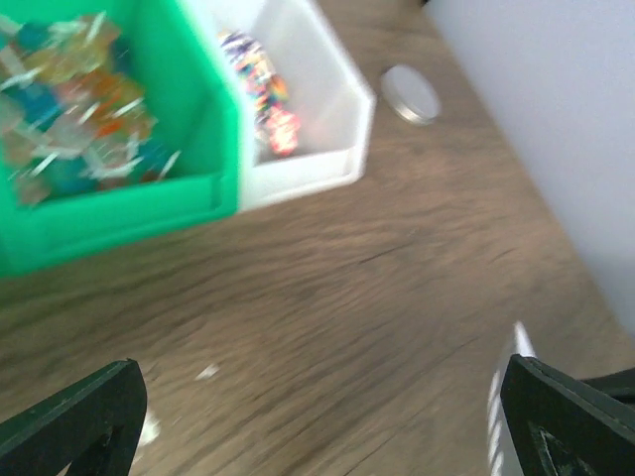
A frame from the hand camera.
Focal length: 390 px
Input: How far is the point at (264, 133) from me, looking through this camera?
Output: About 31.6 cm.
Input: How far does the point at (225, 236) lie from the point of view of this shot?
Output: About 26.7 cm.
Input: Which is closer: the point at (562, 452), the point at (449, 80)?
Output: The point at (562, 452).
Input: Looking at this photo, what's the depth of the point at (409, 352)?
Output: About 31.2 cm.
